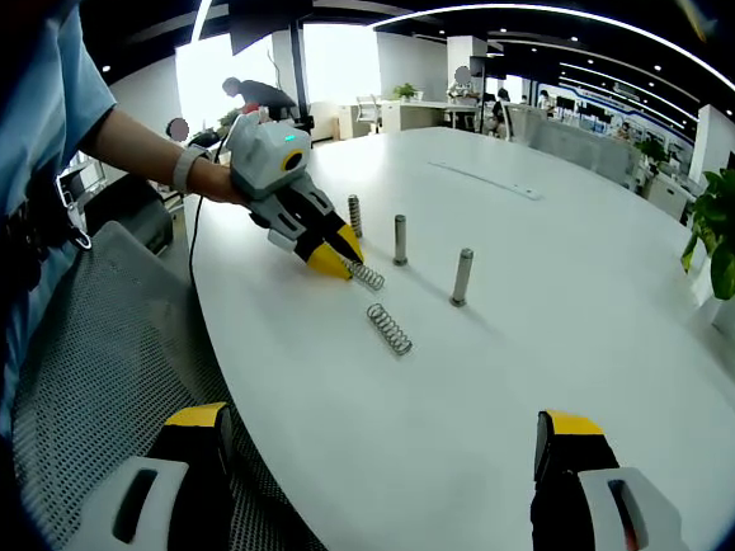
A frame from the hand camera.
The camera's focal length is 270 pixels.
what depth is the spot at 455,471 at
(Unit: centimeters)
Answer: That's 13.4 centimeters.
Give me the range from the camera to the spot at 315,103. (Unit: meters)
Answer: 3.813 meters.
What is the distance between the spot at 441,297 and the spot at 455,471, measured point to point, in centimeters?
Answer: Around 16.5 centimeters, point to point.
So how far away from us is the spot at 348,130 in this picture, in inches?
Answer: Estimated at 158.4 inches.
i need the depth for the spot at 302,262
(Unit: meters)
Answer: That's 0.326 meters.
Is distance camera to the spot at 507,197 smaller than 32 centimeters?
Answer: Nope.
